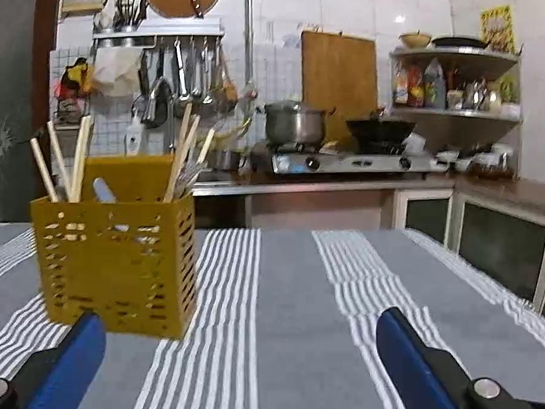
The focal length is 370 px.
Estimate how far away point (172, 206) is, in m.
0.306
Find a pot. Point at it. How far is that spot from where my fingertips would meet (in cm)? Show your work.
Where the fingertips would meet: pixel (240, 311), depth ≈ 12.9 cm
Pot: pixel (292, 122), depth ≈ 140.0 cm
Ahead = object depth - fingertip depth = 140.0 - 12.9 = 127.1 cm
Right of the fingertips ≈ 21.0 cm
Down from the fingertips ≈ -36.9 cm
Straight-line distance = √(ahead² + right² + down²) = √(127.1² + 21.0² + (-36.9)²) = 134.0 cm
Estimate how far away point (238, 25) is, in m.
1.647
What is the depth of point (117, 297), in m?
0.327
